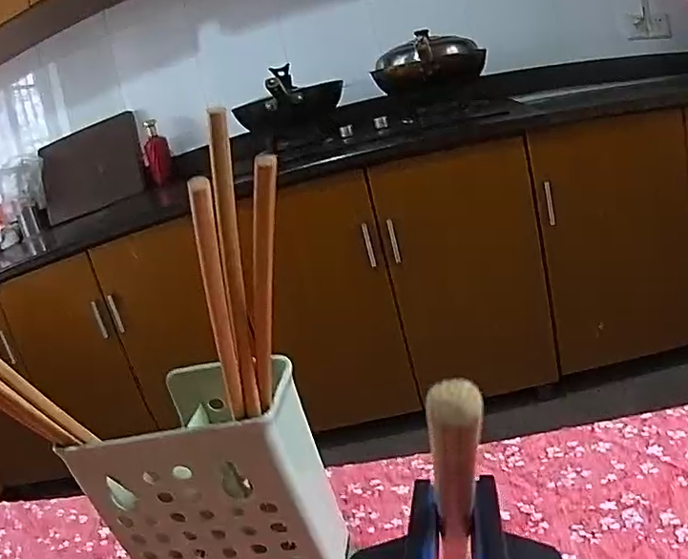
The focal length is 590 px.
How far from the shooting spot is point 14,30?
1.58 meters

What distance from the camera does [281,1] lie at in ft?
5.77

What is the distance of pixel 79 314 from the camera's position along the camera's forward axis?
1.51m

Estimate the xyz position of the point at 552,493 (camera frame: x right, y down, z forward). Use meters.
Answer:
(0.131, 0.137, 0.342)

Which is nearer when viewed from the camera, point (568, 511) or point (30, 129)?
point (568, 511)

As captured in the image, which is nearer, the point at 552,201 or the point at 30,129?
the point at 552,201

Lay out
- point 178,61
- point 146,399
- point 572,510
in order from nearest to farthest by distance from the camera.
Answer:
point 572,510 < point 146,399 < point 178,61

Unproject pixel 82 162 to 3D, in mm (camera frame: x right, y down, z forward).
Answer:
(-928, -422, 1903)

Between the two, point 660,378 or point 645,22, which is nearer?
point 660,378

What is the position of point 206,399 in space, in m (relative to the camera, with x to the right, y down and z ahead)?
(-0.078, 0.065, 0.320)

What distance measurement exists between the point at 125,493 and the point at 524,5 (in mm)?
1850

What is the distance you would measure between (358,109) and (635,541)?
1.60 meters

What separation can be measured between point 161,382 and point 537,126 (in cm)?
116.9

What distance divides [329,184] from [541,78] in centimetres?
86.4

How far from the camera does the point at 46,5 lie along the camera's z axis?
1.50 meters

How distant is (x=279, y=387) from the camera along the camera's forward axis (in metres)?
0.27

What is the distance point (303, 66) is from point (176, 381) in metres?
1.67

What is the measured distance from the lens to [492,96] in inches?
69.19

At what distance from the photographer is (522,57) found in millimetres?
1742

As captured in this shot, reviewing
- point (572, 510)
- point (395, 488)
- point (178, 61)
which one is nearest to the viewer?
point (572, 510)

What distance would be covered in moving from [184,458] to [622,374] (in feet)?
4.96

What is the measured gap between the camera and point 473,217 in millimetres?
1357

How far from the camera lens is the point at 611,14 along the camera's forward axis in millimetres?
1660
